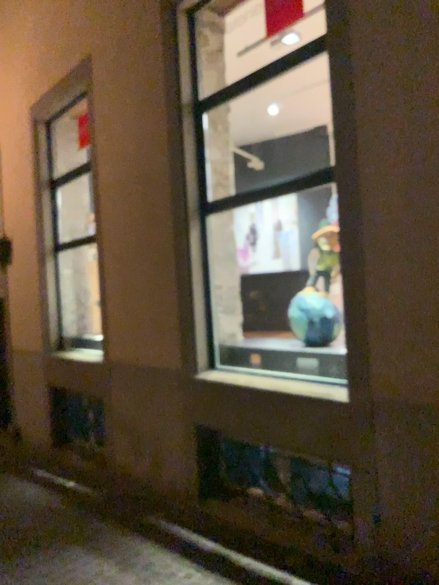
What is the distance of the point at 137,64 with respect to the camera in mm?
4582

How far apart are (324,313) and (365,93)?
60.4 inches

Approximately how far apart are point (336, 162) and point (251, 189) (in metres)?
1.02

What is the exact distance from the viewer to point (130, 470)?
15.9 feet

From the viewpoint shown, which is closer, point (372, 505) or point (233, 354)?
point (372, 505)

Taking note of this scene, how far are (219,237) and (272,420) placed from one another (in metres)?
1.79

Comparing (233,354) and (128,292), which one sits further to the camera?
(128,292)

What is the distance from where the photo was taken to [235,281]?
4715 millimetres

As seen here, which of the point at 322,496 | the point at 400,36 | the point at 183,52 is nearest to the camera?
the point at 400,36

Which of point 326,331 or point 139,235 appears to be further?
point 139,235

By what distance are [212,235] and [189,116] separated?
39.9 inches

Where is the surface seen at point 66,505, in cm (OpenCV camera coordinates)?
(-137, 197, 446)

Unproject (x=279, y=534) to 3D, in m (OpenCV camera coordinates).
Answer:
(0.41, 1.70, 3.40)

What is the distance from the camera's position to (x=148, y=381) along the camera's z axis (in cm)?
457

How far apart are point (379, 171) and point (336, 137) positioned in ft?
1.17

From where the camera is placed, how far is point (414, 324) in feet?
8.53

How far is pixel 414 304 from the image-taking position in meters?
2.60

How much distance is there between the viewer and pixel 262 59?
3.81 meters

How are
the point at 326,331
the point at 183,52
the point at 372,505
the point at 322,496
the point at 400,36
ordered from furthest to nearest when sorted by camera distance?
the point at 183,52 → the point at 326,331 → the point at 322,496 → the point at 372,505 → the point at 400,36

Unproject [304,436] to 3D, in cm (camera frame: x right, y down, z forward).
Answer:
(55, 96, 316)

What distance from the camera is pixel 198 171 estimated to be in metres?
4.14

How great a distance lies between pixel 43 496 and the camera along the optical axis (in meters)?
4.76

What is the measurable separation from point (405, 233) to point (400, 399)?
2.93 ft
